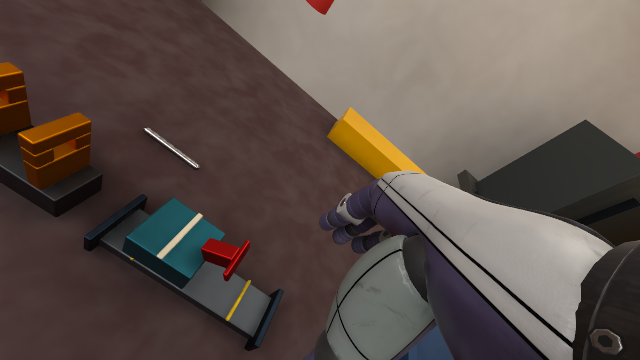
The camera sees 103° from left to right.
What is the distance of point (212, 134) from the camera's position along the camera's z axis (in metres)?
0.452

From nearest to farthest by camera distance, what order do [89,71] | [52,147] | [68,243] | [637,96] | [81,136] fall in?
[52,147]
[81,136]
[68,243]
[89,71]
[637,96]

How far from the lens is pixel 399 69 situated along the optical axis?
5.716 feet

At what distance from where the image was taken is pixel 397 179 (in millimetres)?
113

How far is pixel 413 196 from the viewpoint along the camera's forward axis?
9.4cm

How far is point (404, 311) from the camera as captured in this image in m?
0.073

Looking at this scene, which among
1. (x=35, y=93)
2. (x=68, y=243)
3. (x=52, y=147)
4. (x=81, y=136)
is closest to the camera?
(x=52, y=147)

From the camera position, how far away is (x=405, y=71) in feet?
5.704

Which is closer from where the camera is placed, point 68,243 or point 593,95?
point 68,243

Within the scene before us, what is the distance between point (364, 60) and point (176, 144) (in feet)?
5.462

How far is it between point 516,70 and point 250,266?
6.355ft

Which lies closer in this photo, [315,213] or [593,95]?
[315,213]

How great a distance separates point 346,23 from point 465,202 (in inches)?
75.22

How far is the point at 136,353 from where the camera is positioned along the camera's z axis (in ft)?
0.798

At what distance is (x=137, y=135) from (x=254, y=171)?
17.8 centimetres

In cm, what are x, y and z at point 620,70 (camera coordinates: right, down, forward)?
(167.6, -61.1, 142.8)

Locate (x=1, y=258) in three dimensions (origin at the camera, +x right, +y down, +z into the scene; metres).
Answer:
(-0.283, 0.070, 0.227)

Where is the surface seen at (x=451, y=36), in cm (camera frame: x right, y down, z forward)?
(80.1, -87.4, 155.9)

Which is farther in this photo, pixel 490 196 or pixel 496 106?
pixel 496 106

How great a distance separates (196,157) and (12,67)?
0.206m

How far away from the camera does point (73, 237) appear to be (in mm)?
264

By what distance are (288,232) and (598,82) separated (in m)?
2.078

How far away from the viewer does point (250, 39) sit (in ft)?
6.285
